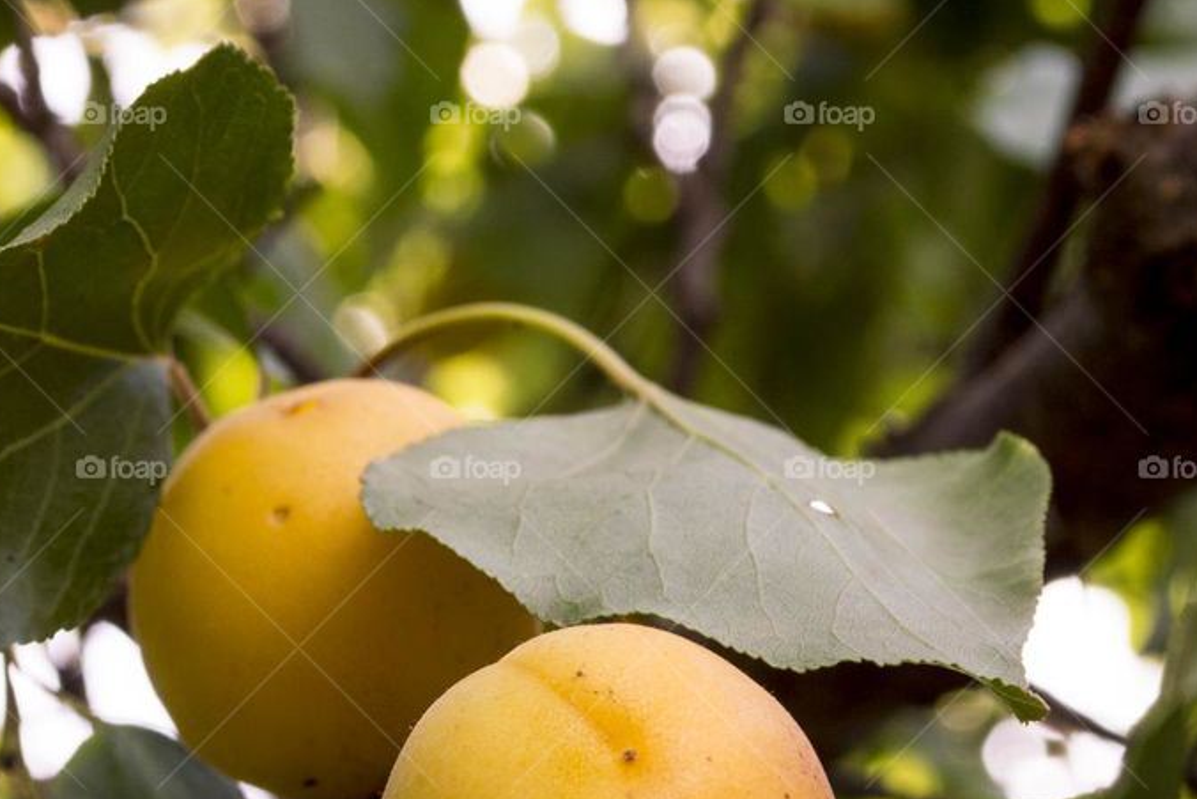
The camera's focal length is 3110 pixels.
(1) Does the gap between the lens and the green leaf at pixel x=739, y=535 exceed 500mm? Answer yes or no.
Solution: no
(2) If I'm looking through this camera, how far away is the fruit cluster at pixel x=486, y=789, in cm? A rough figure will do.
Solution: 27cm
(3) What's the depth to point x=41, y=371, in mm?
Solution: 341mm
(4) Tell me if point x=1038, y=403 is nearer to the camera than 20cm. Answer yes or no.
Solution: no
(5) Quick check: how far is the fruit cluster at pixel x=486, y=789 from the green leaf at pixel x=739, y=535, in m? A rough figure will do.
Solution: 0.05m
